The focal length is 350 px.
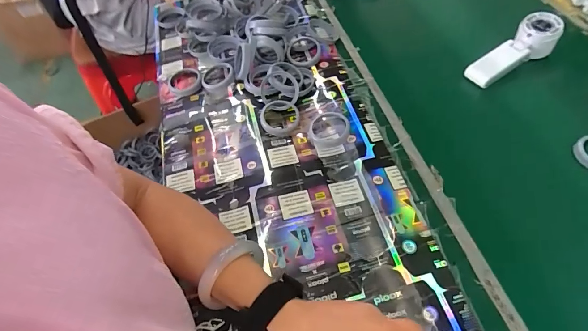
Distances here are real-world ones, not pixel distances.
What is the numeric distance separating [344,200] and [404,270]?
11.0cm

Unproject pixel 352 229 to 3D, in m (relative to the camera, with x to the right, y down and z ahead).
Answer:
(0.072, 0.078, 0.423)

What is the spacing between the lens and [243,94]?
0.585 m

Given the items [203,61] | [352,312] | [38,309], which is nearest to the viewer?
[38,309]

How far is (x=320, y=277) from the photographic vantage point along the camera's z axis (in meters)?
0.395

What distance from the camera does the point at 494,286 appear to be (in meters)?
0.373

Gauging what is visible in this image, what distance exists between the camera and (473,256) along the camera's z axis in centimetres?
39.1

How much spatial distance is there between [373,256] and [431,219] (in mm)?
84

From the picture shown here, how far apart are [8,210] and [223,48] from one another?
546mm

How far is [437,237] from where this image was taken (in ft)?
1.318

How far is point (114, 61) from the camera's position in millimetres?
1205

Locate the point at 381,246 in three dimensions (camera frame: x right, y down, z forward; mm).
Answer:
(103, 95, 408)

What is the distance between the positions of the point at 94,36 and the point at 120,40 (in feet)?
0.305

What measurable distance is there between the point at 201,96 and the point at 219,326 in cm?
36.4

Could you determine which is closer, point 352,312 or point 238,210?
point 352,312

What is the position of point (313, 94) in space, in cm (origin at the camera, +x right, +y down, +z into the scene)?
(3.2, -11.4, 55.6)

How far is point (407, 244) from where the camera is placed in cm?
39.7

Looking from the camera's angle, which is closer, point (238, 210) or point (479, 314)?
point (479, 314)

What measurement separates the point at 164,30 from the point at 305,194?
494 mm

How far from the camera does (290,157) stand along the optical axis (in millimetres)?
488

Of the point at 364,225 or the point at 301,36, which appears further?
the point at 301,36

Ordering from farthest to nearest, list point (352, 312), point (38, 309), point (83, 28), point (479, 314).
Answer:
point (83, 28)
point (479, 314)
point (352, 312)
point (38, 309)

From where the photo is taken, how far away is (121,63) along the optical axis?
1210 millimetres
